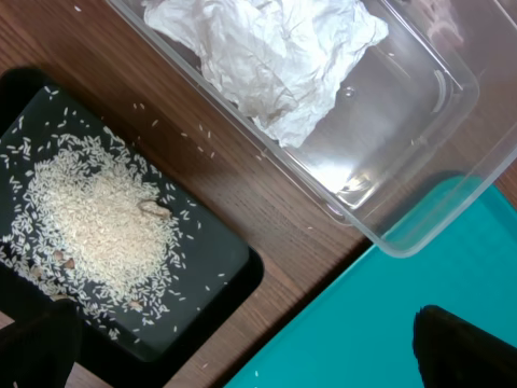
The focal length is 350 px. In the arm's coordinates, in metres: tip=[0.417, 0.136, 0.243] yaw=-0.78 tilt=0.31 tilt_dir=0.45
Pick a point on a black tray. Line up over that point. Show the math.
Black tray: at (131, 362)
Going straight down, the gripper lands at: (220, 187)
Error right in the picture ~ -0.093 m
Error up in the picture ~ -0.186 m
Picture right, in the arm's axes = (cos(yaw), sin(yaw)) = (cos(-0.78), sin(-0.78)) = (0.711, -0.703)
Picture up, in the arm's axes = (-sin(yaw), cos(yaw)) = (0.703, 0.711)
Move = error right * picture right + error up * picture up = -0.093 * (0.711, -0.703) + (-0.186) * (0.703, 0.711) = (-0.197, -0.067) m
Target = tip + move = (0.417, 0.136) + (-0.197, -0.067) = (0.220, 0.069) m
Distance to move = sqrt((-0.197)**2 + (-0.067)**2) = 0.208 m
Lined up to begin with (within 0.02 m)? 0.208 >= 0.02, so no
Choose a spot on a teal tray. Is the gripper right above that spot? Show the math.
Teal tray: at (486, 273)
Going straight down, the gripper lands at: (220, 187)
Error right in the picture ~ 0.287 m
Error up in the picture ~ -0.095 m
Picture right, in the arm's axes = (cos(yaw), sin(yaw)) = (cos(-0.78), sin(-0.78)) = (0.711, -0.703)
Picture up, in the arm's axes = (-sin(yaw), cos(yaw)) = (0.703, 0.711)
Move = error right * picture right + error up * picture up = 0.287 * (0.711, -0.703) + (-0.095) * (0.703, 0.711) = (0.137, -0.269) m
Target = tip + move = (0.417, 0.136) + (0.137, -0.269) = (0.554, -0.133) m
Distance to move = sqrt(0.137**2 + (-0.269)**2) = 0.302 m
Lined up (within 0.02 m)? 0.302 >= 0.02, so no
